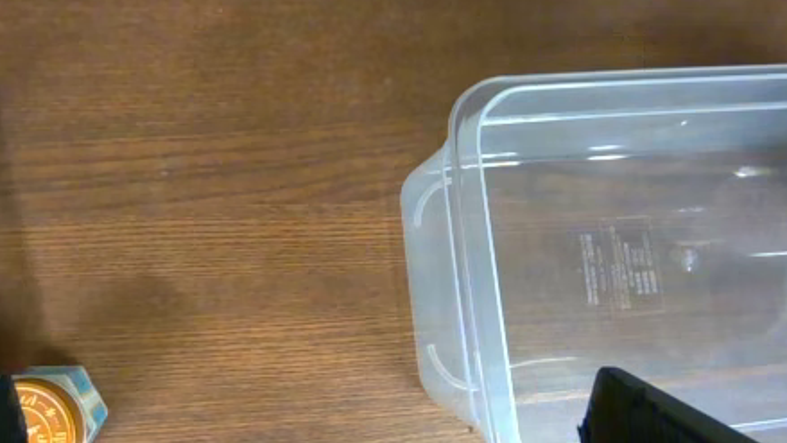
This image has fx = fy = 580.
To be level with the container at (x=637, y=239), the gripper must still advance 18.6 centimetres.
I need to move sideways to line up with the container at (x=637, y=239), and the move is 16.7 centimetres right.
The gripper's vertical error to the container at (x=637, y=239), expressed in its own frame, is 7.7 centimetres down.
